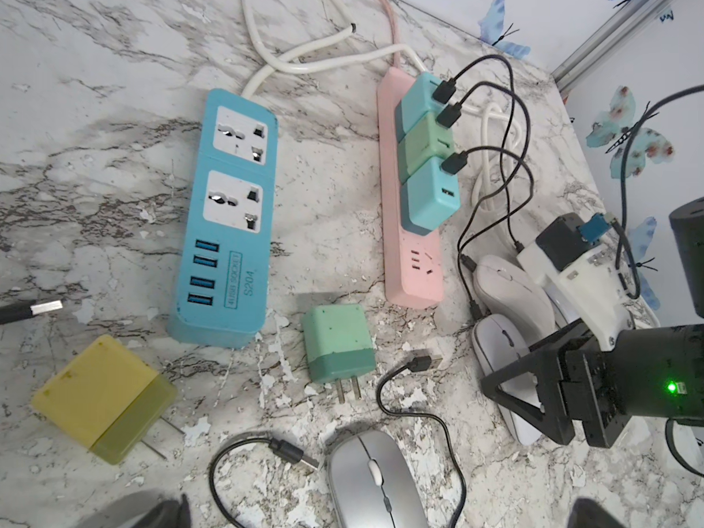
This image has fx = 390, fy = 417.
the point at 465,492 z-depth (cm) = 28.6
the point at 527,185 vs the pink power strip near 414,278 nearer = pink power strip near 414,278
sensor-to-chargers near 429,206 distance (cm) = 29.6
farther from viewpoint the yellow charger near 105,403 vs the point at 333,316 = point at 333,316
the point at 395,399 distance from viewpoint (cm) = 29.0
